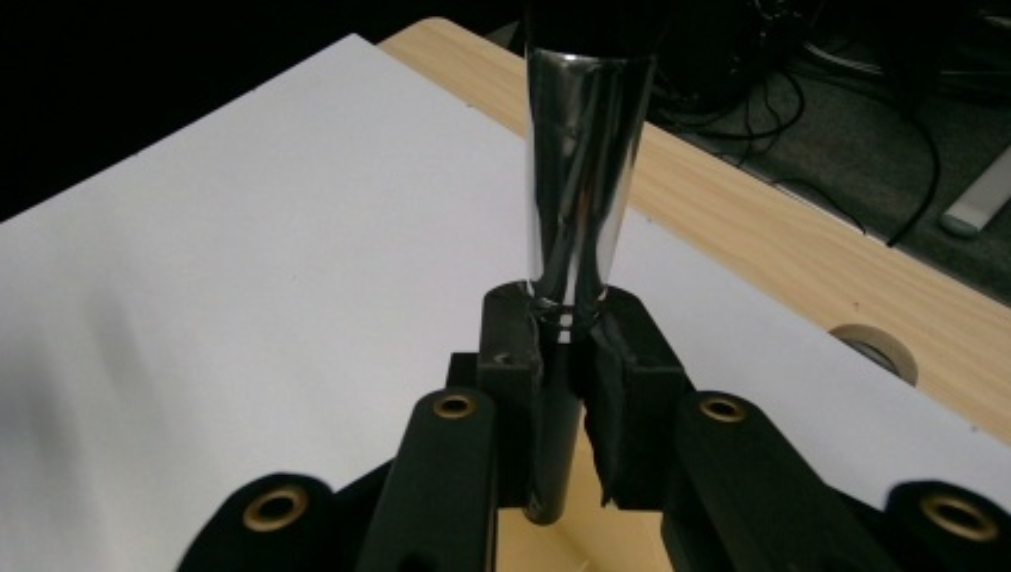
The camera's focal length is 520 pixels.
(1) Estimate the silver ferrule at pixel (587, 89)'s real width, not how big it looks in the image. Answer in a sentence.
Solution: The width of the silver ferrule at pixel (587, 89) is 1.5 cm.
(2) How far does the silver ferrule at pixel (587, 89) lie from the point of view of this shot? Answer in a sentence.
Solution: The distance between the lens and the silver ferrule at pixel (587, 89) is 6.5 cm.
